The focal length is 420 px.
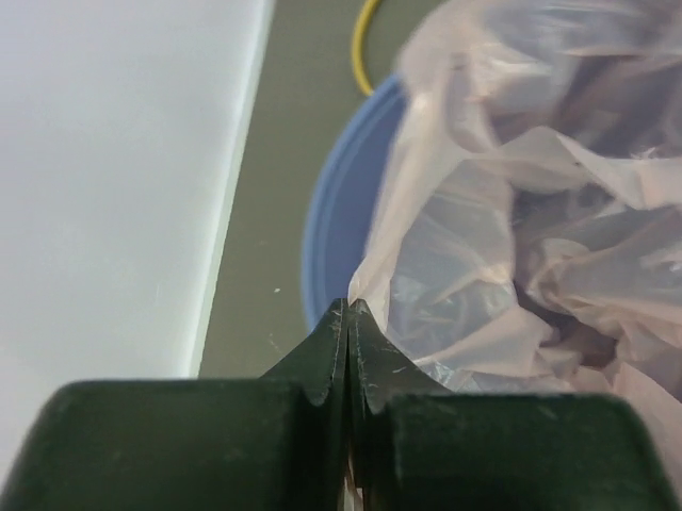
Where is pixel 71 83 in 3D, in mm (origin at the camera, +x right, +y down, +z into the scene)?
(-311, -196, 466)

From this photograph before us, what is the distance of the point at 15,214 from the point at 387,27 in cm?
50.1

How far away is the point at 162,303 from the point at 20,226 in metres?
0.21

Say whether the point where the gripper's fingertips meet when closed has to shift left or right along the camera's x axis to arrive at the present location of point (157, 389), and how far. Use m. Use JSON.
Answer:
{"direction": "left", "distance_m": 0.017}

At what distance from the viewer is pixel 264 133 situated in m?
0.64

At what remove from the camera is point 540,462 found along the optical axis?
3.0cm

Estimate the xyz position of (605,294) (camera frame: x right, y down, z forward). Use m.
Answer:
(0.136, 0.020, 0.216)

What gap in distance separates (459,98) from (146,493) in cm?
20.1

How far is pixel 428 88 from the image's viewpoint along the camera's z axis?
0.20 m

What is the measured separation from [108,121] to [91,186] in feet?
0.27

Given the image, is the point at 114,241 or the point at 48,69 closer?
the point at 48,69

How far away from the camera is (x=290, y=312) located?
56.7cm

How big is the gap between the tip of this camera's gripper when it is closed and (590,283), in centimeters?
14.8

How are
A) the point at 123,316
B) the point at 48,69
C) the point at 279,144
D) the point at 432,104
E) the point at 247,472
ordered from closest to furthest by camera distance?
the point at 247,472 → the point at 432,104 → the point at 48,69 → the point at 123,316 → the point at 279,144

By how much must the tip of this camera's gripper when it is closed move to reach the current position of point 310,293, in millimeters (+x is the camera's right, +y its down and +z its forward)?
(-21, 2, 90)

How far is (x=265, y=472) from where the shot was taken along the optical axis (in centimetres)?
3.0

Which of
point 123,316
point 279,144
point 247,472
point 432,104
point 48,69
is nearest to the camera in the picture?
point 247,472

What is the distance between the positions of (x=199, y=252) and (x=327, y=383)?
614 millimetres

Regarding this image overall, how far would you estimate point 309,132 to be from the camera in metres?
0.60

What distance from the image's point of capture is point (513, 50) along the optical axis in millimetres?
190

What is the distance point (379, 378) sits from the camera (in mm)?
80

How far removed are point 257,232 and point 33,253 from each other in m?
0.27

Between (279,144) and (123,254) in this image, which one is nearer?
(123,254)

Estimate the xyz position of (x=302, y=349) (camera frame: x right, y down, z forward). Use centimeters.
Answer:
(-1.0, 2.2, 9.8)

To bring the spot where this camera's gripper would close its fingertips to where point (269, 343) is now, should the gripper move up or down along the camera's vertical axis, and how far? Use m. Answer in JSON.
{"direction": "down", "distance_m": 0.101}

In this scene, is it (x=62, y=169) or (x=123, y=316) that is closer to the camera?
(x=62, y=169)

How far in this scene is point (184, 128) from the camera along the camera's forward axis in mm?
598
